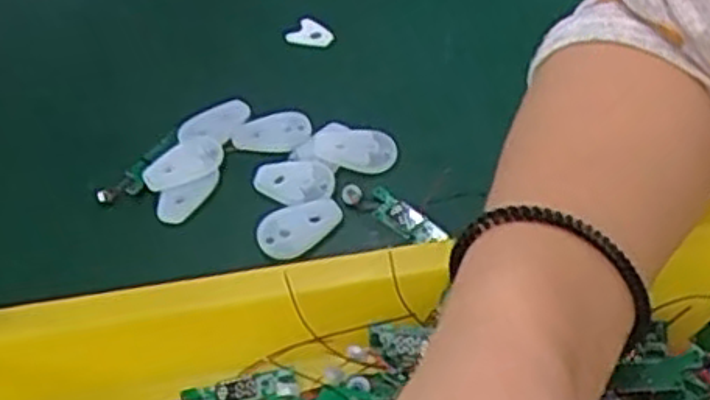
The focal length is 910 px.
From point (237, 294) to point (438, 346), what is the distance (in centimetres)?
13.2

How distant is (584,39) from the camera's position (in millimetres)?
313

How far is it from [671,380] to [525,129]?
0.307 ft

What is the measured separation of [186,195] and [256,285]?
0.296 feet

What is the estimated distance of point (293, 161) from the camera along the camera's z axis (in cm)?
40.5

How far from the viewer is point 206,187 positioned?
404 mm

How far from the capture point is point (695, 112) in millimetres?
300

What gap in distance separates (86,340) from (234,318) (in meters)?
0.05

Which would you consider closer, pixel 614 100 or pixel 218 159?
pixel 614 100

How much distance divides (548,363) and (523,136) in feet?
0.36

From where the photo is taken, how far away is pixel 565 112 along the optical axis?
0.29 m

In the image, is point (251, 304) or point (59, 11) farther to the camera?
point (59, 11)

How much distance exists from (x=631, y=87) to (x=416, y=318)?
108 mm

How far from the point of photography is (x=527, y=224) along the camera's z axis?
23.3cm

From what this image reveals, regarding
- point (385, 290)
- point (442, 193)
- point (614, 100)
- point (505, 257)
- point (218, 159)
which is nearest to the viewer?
point (505, 257)

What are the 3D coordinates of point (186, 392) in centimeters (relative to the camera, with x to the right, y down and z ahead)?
(-6.1, 7.0, 33.3)

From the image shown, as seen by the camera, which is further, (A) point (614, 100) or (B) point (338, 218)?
(B) point (338, 218)

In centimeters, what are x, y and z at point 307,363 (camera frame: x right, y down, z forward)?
(-1.7, 5.9, 33.0)

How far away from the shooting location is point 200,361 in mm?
334

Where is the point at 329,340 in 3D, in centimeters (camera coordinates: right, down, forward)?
(-0.9, 5.1, 32.9)

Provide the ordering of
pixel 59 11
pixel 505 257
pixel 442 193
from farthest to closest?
1. pixel 59 11
2. pixel 442 193
3. pixel 505 257

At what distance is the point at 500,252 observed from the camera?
225mm

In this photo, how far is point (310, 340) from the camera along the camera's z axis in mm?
330
